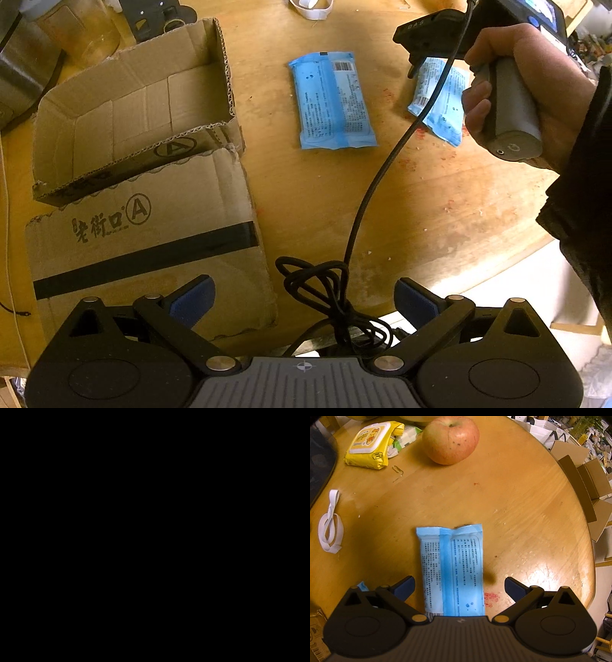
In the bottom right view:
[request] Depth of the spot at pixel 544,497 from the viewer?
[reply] ~0.189 m
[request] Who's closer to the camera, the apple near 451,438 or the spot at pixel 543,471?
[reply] The apple near 451,438
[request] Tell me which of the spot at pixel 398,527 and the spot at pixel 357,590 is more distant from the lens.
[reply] The spot at pixel 398,527
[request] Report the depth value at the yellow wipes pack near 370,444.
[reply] ~0.143 m
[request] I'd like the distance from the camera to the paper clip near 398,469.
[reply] ~0.184 m
